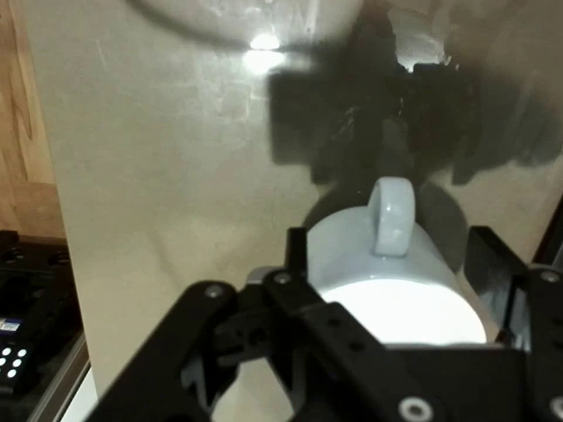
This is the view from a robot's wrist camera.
> Quick one: the point at (136, 368) or the point at (431, 187), which is farther out from the camera? Reply in plain English.
I think the point at (431, 187).
> Range to the point at (126, 259)? In millimetres, please. Reply in plain English.
The depth is 251 millimetres.
> How far away does the point at (125, 239) sit from the point where this was shot? In millimetres, please. Reply in plain English.
244 millimetres, roughly.
